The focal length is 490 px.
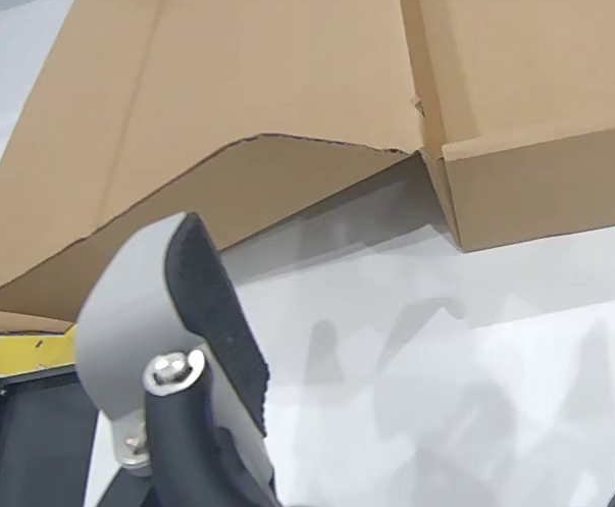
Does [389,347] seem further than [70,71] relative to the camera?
No

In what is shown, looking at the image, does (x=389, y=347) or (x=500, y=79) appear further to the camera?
(x=500, y=79)

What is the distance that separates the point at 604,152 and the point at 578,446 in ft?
0.34

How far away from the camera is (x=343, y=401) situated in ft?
0.65

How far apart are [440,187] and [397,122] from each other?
0.03 metres

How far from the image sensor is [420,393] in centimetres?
18.6

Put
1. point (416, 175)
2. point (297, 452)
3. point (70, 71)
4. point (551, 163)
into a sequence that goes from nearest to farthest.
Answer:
1. point (551, 163)
2. point (297, 452)
3. point (416, 175)
4. point (70, 71)

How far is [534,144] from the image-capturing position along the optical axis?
0.468ft

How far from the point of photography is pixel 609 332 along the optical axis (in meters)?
0.17

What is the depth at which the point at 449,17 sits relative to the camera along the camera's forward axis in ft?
0.94

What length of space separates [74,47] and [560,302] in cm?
37.1

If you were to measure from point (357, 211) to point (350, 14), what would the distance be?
9.2 cm

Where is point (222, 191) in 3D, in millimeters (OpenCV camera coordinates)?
(-29, -22, 179)

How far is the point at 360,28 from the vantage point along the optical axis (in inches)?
8.41

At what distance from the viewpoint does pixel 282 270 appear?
9.30 inches

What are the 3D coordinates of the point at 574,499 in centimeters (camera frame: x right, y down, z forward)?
(8.9, 8.5, 15.1)

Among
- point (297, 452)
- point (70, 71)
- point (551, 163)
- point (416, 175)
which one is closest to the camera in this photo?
point (551, 163)

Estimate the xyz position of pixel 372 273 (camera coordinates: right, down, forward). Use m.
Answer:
(0.029, 0.009, 0.218)

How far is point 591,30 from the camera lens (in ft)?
0.80

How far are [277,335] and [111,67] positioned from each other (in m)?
0.25

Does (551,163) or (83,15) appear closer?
(551,163)

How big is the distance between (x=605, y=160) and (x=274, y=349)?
5.98 inches

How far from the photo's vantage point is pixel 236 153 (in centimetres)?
16.0
